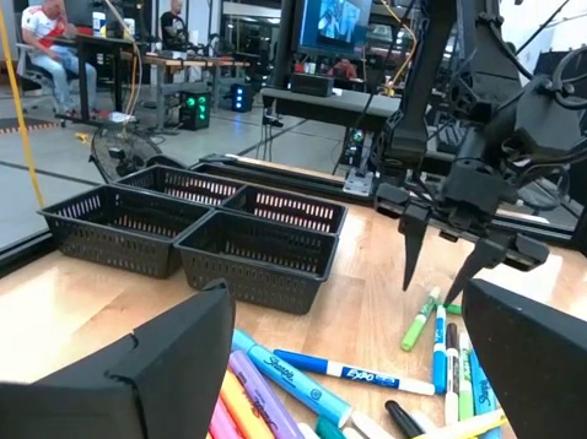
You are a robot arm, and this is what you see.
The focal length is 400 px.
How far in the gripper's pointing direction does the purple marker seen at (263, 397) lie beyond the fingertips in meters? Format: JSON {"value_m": 0.12}
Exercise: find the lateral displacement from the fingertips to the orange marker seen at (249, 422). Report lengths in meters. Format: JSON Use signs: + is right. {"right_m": -0.05}
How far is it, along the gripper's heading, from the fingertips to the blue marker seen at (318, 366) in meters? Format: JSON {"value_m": 0.17}
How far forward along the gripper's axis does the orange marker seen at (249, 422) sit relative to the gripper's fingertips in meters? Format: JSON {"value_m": 0.10}
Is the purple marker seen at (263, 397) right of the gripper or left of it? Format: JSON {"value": "left"}
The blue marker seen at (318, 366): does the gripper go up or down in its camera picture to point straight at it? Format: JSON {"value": "down"}
